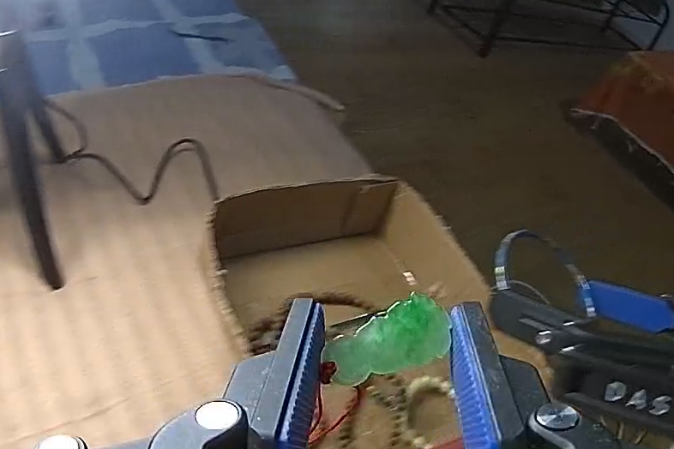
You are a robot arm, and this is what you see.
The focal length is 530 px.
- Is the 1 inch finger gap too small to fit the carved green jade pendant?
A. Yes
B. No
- B
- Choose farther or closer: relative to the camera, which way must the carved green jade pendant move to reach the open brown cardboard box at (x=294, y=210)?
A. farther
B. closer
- A
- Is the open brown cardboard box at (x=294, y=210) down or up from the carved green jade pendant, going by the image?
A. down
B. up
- B
